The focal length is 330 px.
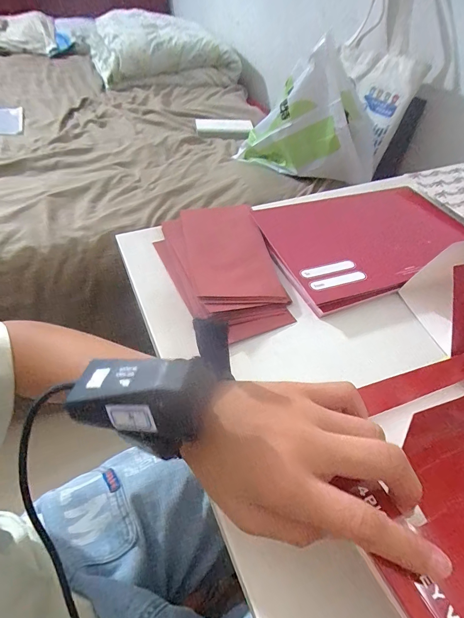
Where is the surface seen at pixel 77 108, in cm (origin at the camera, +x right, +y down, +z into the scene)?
(-48.9, -63.5, 104.1)

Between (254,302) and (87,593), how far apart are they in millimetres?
281

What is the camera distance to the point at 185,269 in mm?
365

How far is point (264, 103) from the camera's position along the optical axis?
125.6cm

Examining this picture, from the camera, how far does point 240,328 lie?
1.029 ft

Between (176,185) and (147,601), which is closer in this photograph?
(147,601)

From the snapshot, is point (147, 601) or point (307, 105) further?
point (307, 105)

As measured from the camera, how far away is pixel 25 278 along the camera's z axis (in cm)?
56.1

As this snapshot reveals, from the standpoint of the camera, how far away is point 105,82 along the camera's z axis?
1.18 meters

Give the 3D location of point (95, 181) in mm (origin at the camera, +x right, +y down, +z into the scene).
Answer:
(-307, -286, 741)

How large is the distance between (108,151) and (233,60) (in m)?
0.71

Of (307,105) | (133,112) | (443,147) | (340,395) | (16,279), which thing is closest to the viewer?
(340,395)

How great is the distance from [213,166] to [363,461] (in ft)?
2.52

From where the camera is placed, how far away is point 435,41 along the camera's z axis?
69.8 cm

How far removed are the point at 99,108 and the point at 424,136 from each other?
932 mm

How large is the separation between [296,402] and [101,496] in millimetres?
268

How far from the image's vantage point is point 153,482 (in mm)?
331

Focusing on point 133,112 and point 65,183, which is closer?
point 65,183

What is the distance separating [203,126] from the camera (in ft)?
3.13

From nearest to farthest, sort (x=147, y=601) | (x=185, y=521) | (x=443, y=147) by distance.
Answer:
(x=147, y=601)
(x=185, y=521)
(x=443, y=147)

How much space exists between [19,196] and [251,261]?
0.59m

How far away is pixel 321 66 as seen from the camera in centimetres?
61.4

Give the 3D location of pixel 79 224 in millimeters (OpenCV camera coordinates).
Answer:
(-289, -160, 623)
